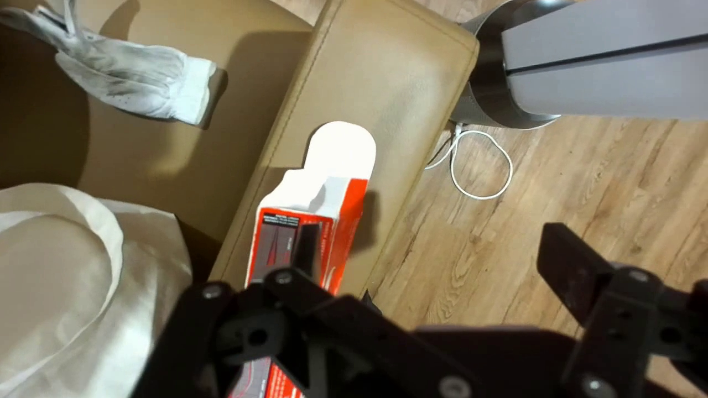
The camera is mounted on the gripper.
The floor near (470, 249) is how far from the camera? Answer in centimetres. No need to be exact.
Close to 107cm.

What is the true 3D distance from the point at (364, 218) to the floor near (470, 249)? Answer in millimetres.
My estimate is 862mm.

